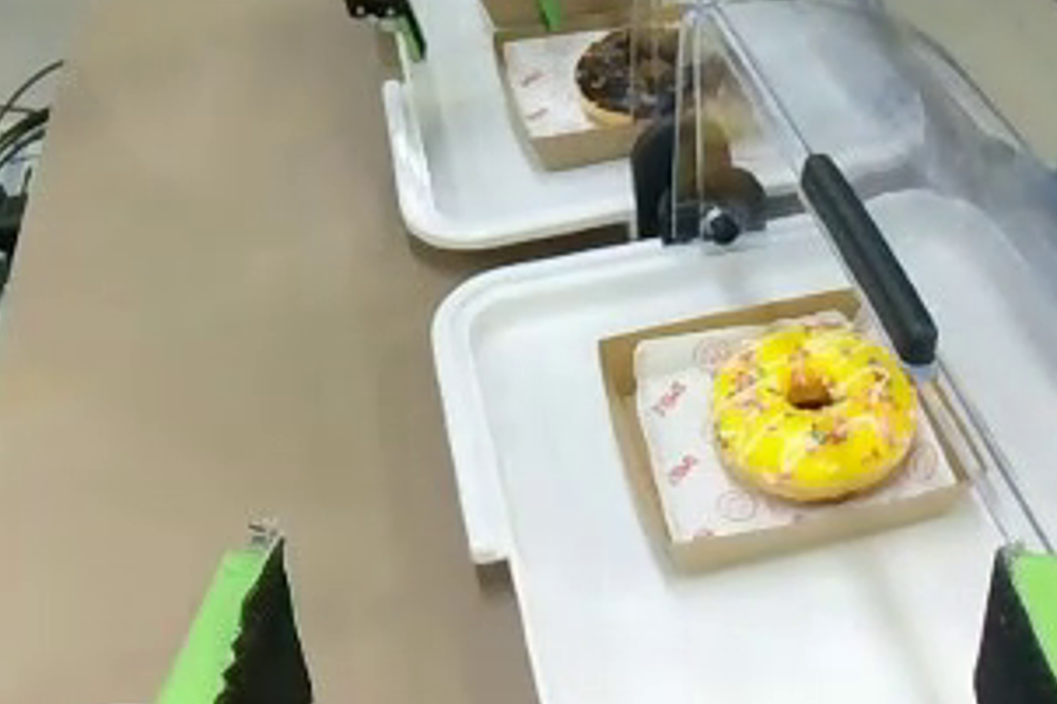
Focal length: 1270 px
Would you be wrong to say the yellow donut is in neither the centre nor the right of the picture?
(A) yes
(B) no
A
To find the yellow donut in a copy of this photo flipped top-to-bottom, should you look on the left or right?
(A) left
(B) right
B
